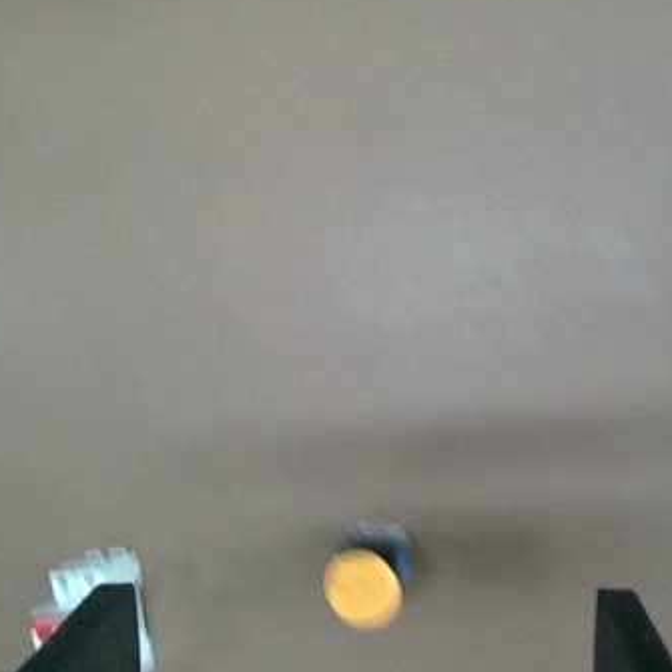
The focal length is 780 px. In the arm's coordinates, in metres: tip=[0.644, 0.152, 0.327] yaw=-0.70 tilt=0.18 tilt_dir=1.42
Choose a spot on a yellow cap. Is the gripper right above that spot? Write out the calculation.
Yellow cap: pixel (362, 584)
Where the gripper would land: (455, 439)
Gap right in the picture: about -0.049 m
Gap up in the picture: about -0.072 m
Picture right, in the arm's axes = (cos(yaw), sin(yaw)) = (cos(-0.70), sin(-0.70)) = (0.765, -0.644)
Picture up, in the arm's axes = (-sin(yaw), cos(yaw)) = (0.644, 0.765)
Move = gap right * picture right + gap up * picture up = -0.049 * (0.765, -0.644) + (-0.072) * (0.644, 0.765) = (-0.084, -0.024) m
New position = tip + move = (0.644, 0.152) + (-0.084, -0.024) = (0.560, 0.128) m
Distance to move = sqrt((-0.084)^2 + (-0.024)^2) = 0.087 m
Lined up (within 0.02 m)? 0.087 >= 0.02, so no
